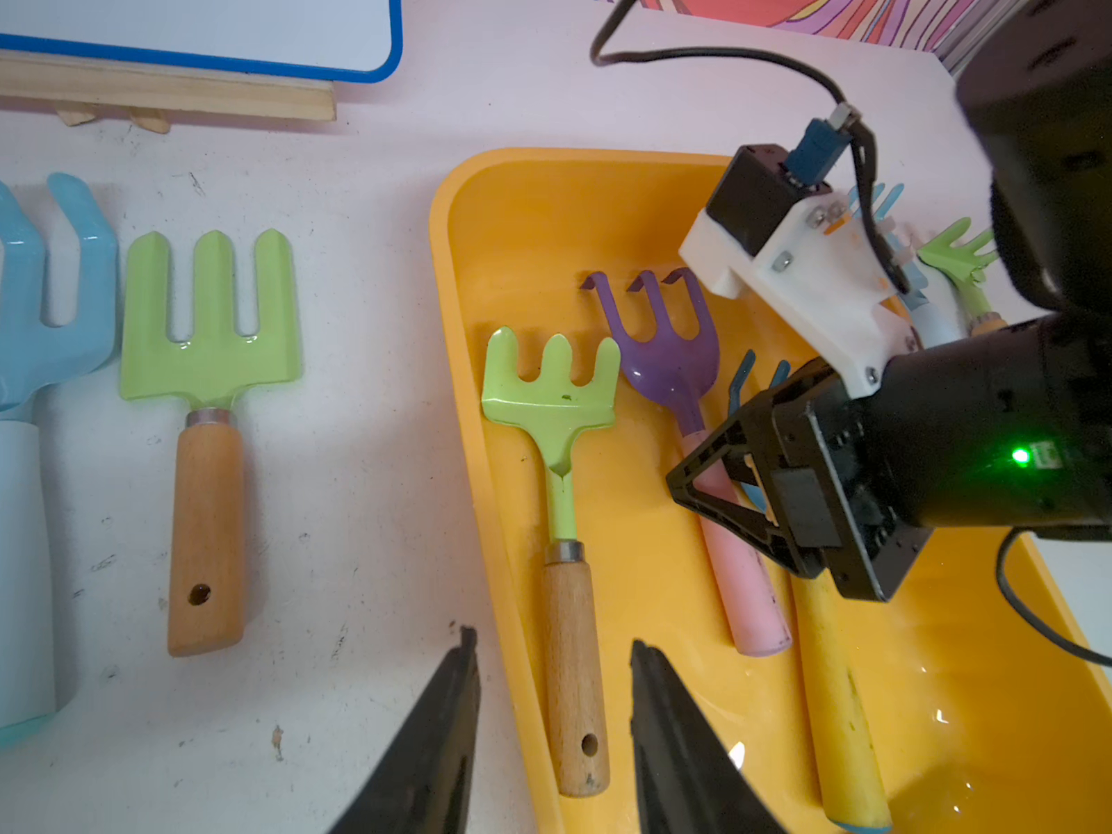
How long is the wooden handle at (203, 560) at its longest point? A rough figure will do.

Probably 0.08 m.

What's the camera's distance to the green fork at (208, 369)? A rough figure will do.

I'd say 0.21 m.

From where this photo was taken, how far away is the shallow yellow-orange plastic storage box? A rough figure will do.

Around 0.23 m.

